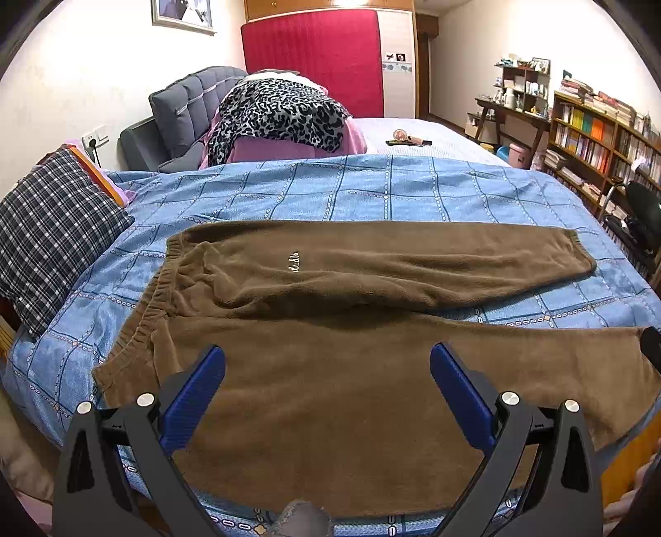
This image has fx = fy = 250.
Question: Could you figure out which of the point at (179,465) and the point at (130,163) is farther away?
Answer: the point at (130,163)

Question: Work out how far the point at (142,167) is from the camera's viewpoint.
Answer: roughly 0.978 m

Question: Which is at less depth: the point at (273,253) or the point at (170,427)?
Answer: the point at (170,427)

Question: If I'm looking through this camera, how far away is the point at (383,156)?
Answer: roughly 0.677 m

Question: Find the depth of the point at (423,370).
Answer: roughly 0.256 m

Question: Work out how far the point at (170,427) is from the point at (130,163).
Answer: roughly 1.454 m

